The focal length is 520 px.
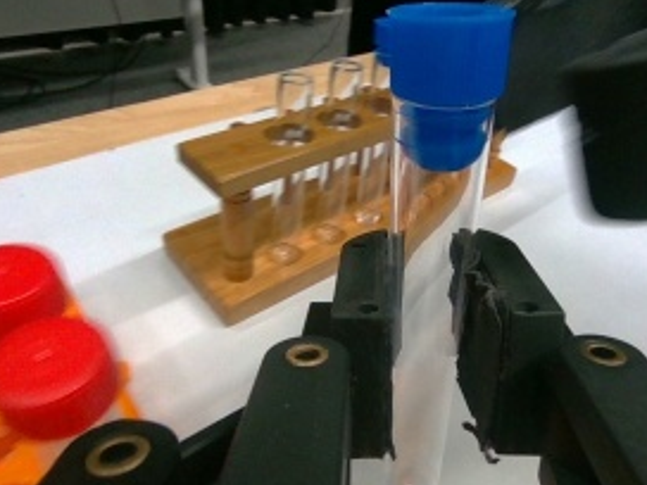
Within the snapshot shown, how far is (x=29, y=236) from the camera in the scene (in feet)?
1.00

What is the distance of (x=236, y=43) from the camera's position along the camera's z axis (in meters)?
2.26

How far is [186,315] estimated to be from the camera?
0.27 metres

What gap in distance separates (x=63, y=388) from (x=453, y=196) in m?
0.07

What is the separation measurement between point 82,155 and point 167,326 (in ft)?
0.69

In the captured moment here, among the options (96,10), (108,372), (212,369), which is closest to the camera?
(108,372)

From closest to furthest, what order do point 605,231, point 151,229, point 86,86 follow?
point 151,229 < point 605,231 < point 86,86

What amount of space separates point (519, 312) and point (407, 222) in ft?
0.06

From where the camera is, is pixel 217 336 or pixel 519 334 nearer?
pixel 519 334

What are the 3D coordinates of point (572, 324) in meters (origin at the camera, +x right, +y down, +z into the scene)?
(0.138, 0.046, 0.274)

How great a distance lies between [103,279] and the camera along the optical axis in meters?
0.28

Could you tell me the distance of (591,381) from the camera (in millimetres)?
59

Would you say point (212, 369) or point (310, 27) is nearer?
point (212, 369)

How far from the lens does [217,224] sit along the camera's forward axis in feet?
0.98

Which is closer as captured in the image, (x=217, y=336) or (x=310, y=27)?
(x=217, y=336)

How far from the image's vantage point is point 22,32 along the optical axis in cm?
152.4

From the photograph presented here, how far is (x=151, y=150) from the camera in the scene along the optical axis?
1.255 ft

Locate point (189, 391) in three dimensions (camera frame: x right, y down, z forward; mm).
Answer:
(-58, 66, 232)

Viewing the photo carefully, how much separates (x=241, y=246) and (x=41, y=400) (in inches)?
6.49

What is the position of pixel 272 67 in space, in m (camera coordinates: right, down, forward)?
(-0.197, -0.695, 2.107)

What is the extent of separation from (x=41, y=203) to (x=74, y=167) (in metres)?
0.04

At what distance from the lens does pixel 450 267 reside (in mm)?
72

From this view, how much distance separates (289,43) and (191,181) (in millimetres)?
2136
